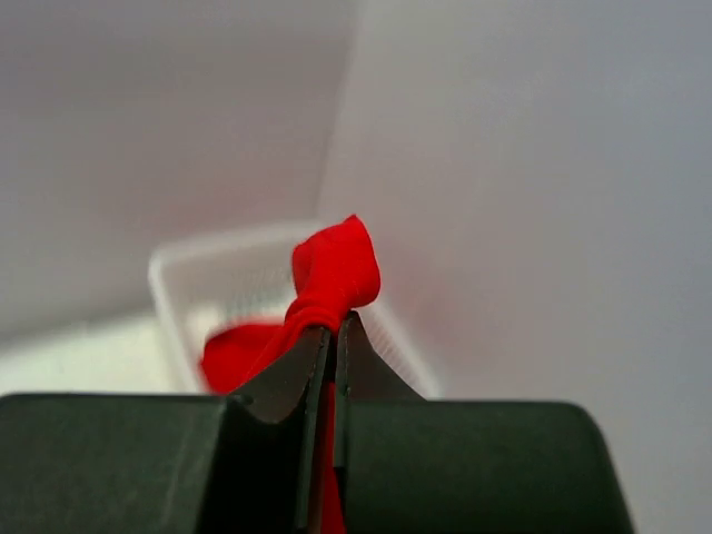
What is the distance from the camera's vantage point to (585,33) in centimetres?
30.1

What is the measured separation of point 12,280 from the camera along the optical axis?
19.37 inches

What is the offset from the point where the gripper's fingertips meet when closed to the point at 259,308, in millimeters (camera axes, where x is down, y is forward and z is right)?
(39, 539, -146)

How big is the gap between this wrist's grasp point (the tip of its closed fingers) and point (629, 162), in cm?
26.6

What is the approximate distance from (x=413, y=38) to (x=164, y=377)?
51.1cm

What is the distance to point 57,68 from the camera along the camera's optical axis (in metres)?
0.383

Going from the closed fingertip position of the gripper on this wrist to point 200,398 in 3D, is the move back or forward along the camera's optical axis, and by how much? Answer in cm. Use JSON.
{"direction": "back", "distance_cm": 11.5}

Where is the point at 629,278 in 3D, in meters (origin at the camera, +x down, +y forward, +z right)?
(0.004, 0.324, 0.205)

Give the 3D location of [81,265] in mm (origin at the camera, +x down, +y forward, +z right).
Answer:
(-10, 529, -337)

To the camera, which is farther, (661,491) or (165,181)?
(165,181)

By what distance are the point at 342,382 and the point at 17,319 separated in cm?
60.8

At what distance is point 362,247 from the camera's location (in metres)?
0.163

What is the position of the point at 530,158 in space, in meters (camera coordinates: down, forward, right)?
(-0.096, 0.362, 0.145)

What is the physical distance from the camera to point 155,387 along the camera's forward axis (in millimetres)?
570

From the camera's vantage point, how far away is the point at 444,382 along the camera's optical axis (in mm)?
539

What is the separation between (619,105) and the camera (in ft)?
0.974

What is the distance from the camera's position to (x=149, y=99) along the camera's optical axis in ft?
1.455

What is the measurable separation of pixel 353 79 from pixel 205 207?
0.822ft

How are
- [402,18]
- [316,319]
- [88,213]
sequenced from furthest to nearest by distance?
[88,213]
[402,18]
[316,319]

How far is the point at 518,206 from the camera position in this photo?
1.260 ft

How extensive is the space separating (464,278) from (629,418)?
0.192 meters

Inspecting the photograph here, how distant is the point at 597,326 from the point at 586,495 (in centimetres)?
37.5

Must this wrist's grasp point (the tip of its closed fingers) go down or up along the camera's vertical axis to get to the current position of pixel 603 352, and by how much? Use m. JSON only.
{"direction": "down", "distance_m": 0.048}

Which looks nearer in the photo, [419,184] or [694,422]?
[694,422]

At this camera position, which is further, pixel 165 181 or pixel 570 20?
pixel 165 181

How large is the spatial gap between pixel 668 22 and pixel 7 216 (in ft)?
1.918

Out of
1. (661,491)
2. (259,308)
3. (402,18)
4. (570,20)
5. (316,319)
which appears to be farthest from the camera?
(259,308)
